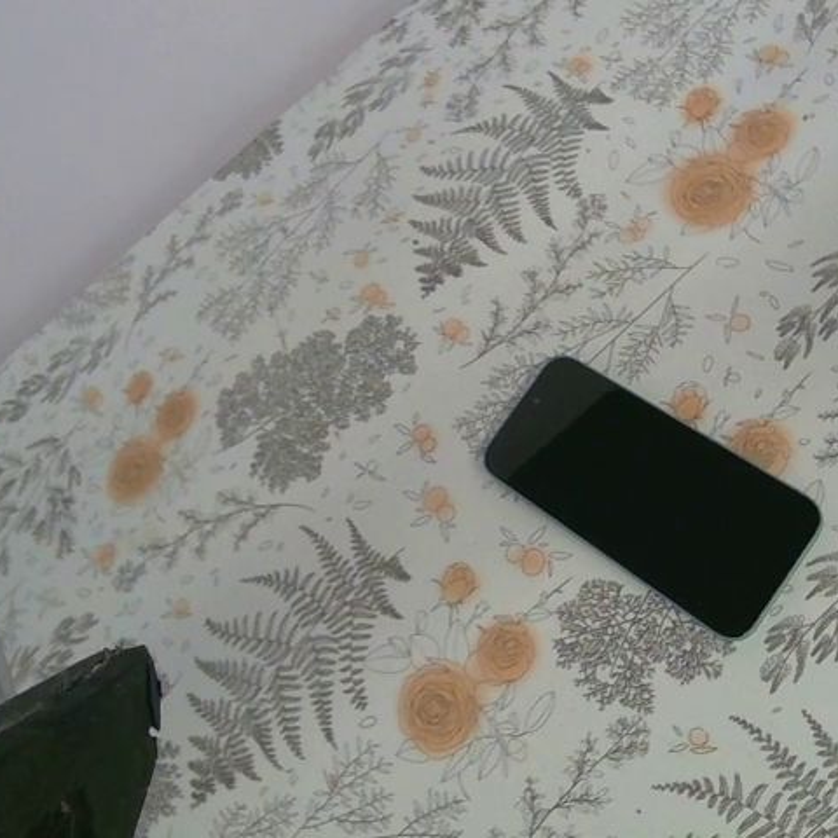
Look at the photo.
(1) Which side, right or left, should the arm veer to avoid clipping the black phone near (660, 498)?
Solution: left
(2) Suppose someone nudged the black phone farther from the gripper. In the camera's view, would it shift left or right?
Solution: right
